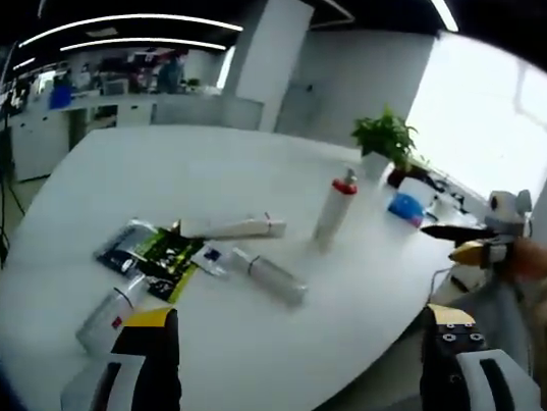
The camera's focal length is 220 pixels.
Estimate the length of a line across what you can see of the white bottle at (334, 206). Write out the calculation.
Physical size ≈ 14.7 cm
Edges: (316, 244), (352, 170)
Apparent size = √((352 − 316)² + (244 − 170)²) = 82 px
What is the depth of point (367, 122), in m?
0.967
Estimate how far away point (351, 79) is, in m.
2.381
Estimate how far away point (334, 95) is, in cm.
262.8
